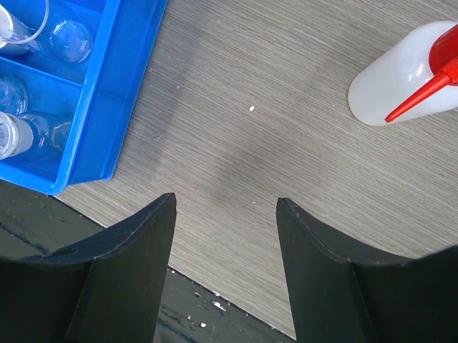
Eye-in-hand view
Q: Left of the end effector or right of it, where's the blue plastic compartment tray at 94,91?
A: left
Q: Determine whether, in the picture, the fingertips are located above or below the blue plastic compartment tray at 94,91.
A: below
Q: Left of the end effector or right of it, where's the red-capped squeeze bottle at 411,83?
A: right
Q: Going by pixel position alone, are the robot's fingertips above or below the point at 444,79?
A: below
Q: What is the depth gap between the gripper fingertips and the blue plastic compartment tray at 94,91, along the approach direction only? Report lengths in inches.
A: around 4.1 in
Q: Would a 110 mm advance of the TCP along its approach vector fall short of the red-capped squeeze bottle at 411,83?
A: no
